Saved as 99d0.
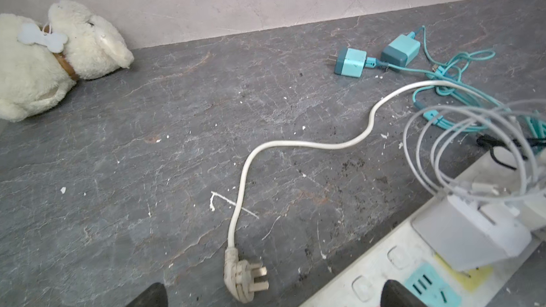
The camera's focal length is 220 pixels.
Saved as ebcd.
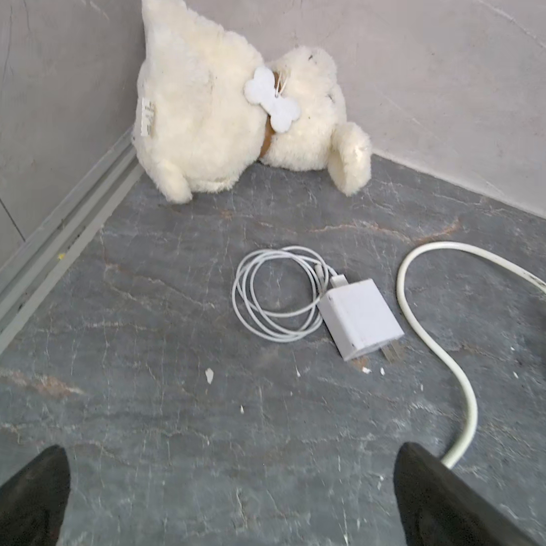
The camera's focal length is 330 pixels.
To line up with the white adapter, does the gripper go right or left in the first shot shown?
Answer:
Right.
